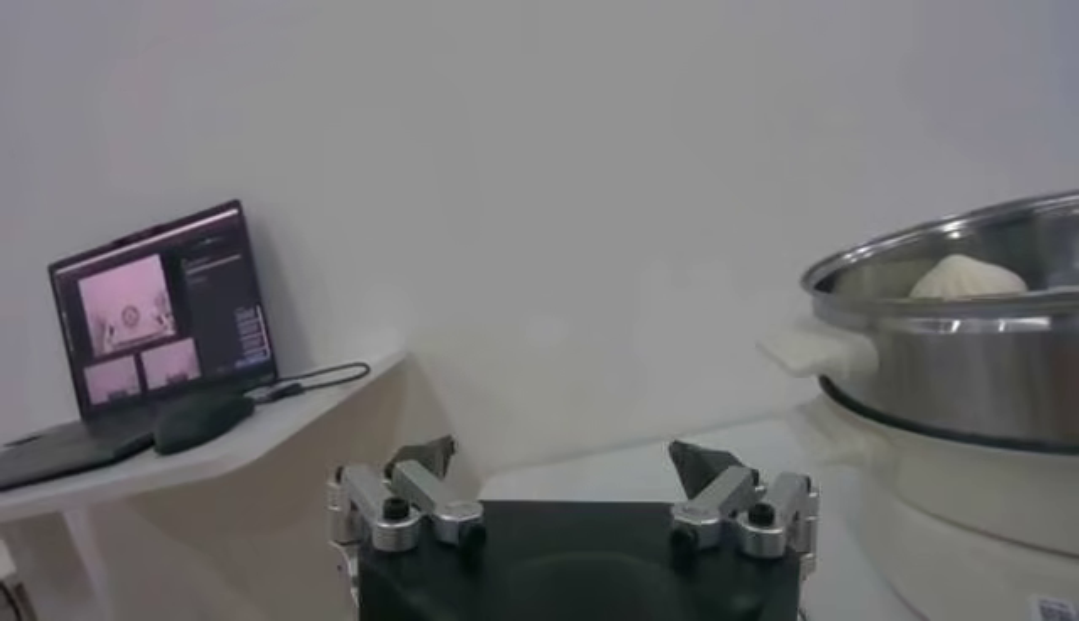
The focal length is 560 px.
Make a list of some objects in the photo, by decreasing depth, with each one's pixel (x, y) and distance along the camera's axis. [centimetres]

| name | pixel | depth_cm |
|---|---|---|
| black laptop | [157, 321] | 86.4 |
| black computer mouse | [198, 424] | 52.2 |
| white steamed bun | [958, 275] | 40.5 |
| white electric steamer pot | [961, 419] | 26.6 |

